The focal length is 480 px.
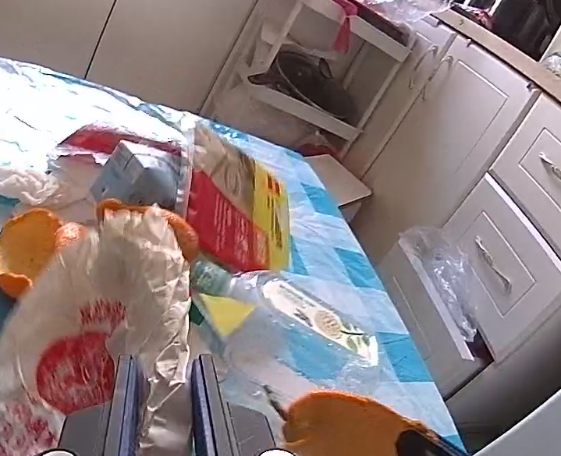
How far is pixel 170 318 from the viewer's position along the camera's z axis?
125 mm

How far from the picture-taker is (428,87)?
46.73 inches

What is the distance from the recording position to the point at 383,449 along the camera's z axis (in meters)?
0.23

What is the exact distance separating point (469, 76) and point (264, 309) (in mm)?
1022

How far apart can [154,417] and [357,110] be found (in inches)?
54.52

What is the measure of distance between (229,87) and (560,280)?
3.270ft

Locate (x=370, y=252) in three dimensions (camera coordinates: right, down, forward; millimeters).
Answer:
(236, 60, 1239)

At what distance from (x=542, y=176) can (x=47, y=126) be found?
34.59 inches

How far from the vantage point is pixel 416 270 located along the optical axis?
97.3cm

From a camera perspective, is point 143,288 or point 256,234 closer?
point 143,288

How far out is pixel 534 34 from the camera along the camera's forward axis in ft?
3.87

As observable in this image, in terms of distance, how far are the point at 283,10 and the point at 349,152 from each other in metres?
0.46

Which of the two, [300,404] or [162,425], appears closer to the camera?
[162,425]

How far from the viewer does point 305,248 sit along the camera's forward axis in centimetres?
47.9

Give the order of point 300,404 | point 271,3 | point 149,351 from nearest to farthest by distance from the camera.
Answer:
1. point 149,351
2. point 300,404
3. point 271,3

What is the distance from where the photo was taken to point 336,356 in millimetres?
288

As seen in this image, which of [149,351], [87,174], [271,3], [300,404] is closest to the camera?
[149,351]

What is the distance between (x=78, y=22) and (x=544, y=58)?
1211mm

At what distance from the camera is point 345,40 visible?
3.674ft

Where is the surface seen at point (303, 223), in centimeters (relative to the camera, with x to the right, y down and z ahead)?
(2.4, -0.5, 51.5)

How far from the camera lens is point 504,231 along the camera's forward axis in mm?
916

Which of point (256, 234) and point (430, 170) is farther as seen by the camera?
point (430, 170)

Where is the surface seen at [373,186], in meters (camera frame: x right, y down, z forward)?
(0.257, -0.112, 1.300)
